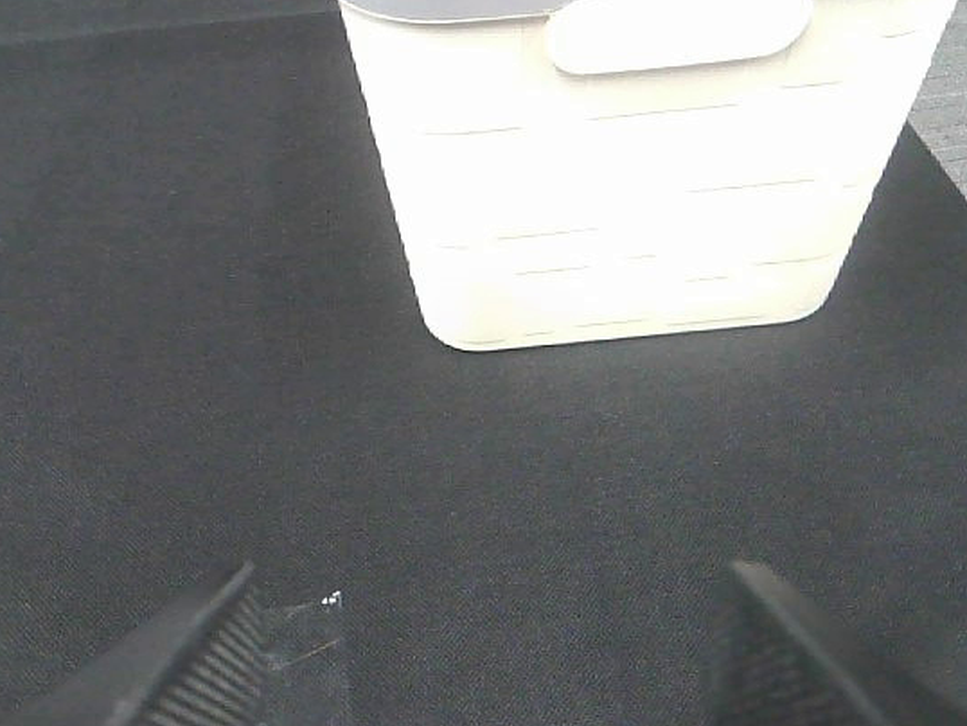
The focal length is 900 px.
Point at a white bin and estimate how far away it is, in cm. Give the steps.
Position in the image: (613, 166)
Edges: (385, 172), (881, 172)
Size in the image = 881 − 385 = 496 px
True size ≈ 20.9 cm
Depth = focal length × true size ÷ size in the image = 900 × 20.9 ÷ 496 = 37.9 cm
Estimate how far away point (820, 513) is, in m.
0.397
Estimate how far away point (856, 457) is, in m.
0.415
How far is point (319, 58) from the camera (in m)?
0.638
